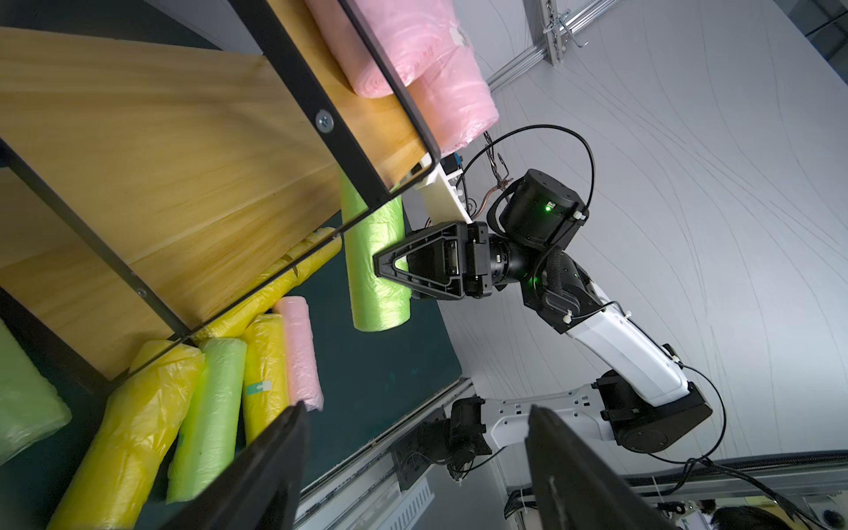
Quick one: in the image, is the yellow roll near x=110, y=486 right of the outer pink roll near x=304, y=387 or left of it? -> Left
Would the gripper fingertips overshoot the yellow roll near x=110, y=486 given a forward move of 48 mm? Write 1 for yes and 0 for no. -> 0
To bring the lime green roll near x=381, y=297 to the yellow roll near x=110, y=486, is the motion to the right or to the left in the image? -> Left
